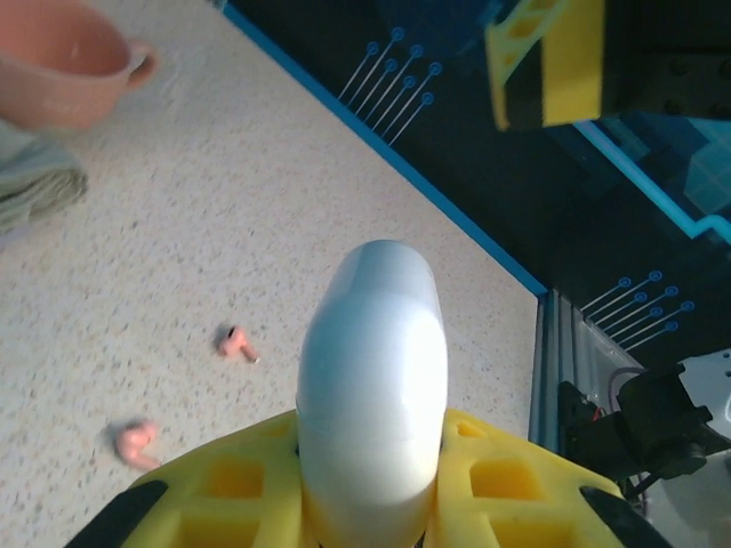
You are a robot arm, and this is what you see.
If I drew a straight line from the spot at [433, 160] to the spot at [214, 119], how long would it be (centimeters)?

roughly 35.7 cm

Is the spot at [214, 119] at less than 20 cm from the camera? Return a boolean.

false

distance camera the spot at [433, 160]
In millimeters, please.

The spot at [433, 160] sits about 712 mm away.

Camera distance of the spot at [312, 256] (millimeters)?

Roughly 444 mm from the viewpoint.

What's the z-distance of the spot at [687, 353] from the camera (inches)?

It's about 28.6 in away.

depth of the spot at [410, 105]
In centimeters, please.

It's about 68.1 cm away.

